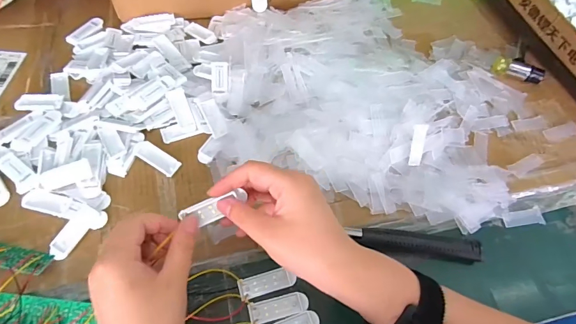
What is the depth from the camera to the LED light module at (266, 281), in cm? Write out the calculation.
Opposite edges: (239, 292), (295, 275)
True size across the line of sight ≈ 6.0 cm
Apparent size = √((295 − 239)² + (292 − 275)²) = 59 px
Focal length ≈ 370 px
Distance = focal length × true size / apparent size = 370 × 6.0 / 59 = 37.6 cm
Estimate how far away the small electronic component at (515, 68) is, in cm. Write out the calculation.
Opposite edges: (493, 63), (544, 76)
True size across the line of sight ≈ 7.5 cm
Apparent size = √((544 − 493)² + (76 − 63)²) = 53 px
Distance = focal length × true size / apparent size = 370 × 7.5 / 53 = 52.4 cm
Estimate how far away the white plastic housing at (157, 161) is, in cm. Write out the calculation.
Opposite edges: (135, 144), (176, 171)
True size across the line of sight ≈ 5.7 cm
Apparent size = √((176 − 135)² + (171 − 144)²) = 49 px
Distance = focal length × true size / apparent size = 370 × 5.7 / 49 = 43.0 cm
